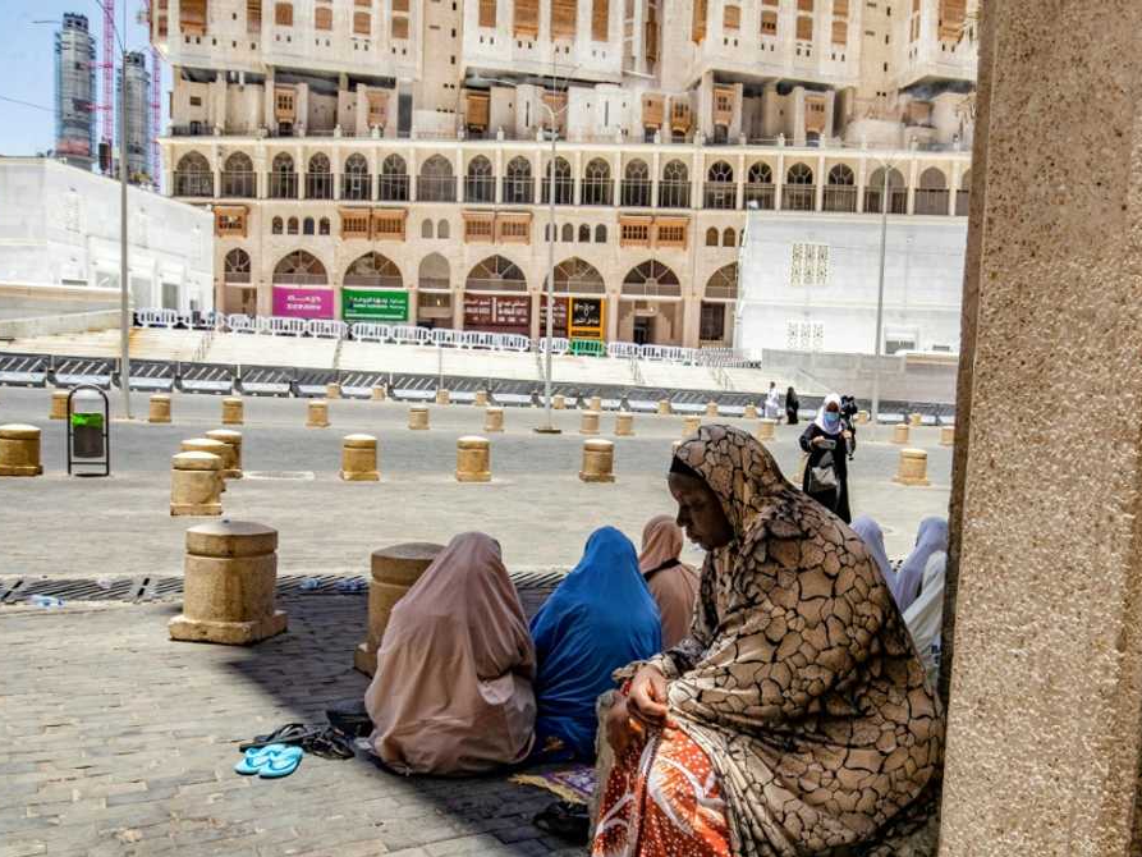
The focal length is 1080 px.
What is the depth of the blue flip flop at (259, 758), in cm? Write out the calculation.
Edges: (236, 773), (284, 746)
Physical size: about 19.7 cm
Apparent size = sqrt((284 - 236)^2 + (773 - 746)^2) = 55 px
Depth = focal length * physical size / apparent size = 1080 * 19.7 / 55 = 386.8 cm
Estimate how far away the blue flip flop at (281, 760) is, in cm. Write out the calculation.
Edges: (258, 776), (303, 750)
Physical size: about 18.6 cm
Apparent size = sqrt((303 - 258)^2 + (776 - 750)^2) = 52 px
Depth = focal length * physical size / apparent size = 1080 * 18.6 / 52 = 386.3 cm
